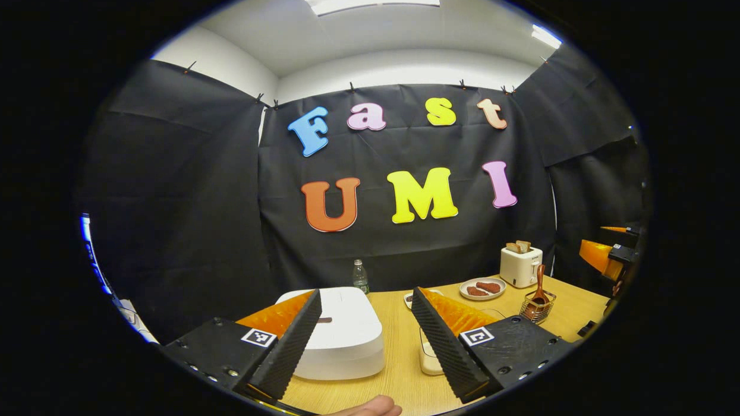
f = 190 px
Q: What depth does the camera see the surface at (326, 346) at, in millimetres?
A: 215 mm.
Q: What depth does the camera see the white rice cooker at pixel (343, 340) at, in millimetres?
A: 234 mm.
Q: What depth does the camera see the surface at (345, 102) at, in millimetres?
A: 1028 mm.
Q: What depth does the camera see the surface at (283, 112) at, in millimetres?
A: 1039 mm.
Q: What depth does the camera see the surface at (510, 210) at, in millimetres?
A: 863 mm.
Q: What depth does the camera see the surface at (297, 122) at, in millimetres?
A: 1020 mm.
